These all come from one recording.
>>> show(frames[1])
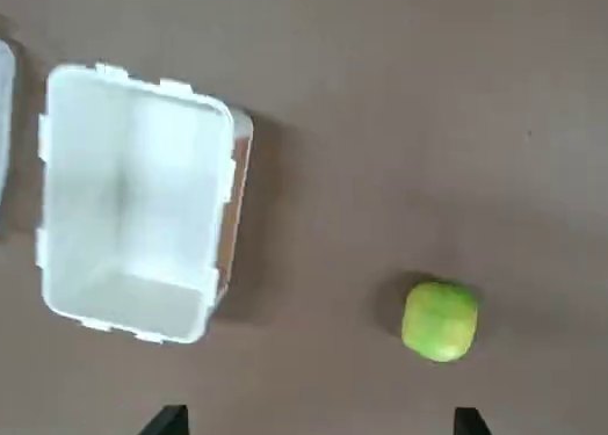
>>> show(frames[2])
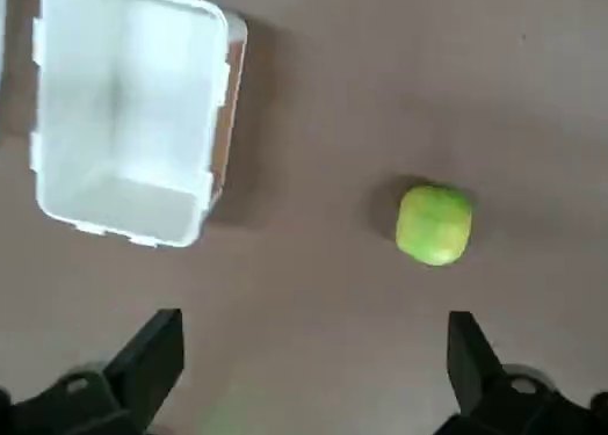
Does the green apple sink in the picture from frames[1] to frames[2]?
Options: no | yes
no
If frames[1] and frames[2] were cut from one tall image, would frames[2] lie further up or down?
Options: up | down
down
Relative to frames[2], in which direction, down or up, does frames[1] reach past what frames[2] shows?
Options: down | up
up
